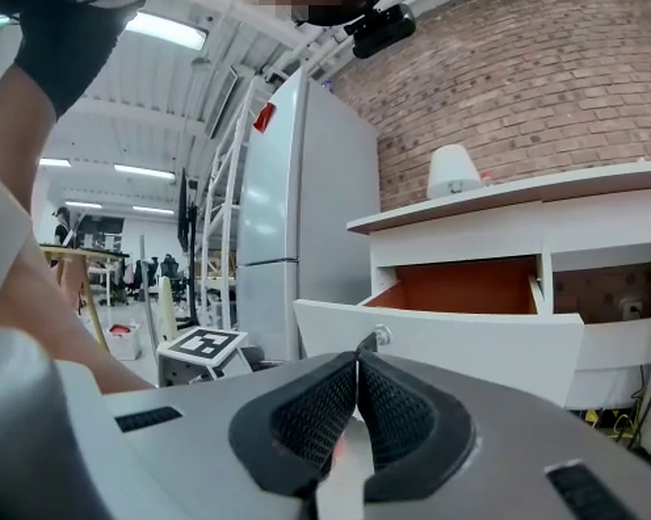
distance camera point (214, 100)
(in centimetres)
205 centimetres from the camera.
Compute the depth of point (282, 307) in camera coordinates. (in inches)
23 inches, roughly.
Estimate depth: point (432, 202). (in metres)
The camera is 0.26 metres from point (432, 202).
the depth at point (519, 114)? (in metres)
Looks like 0.46 metres.
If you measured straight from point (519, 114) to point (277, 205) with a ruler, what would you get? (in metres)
Estimated: 1.05 metres.
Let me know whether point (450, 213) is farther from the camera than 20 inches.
No.
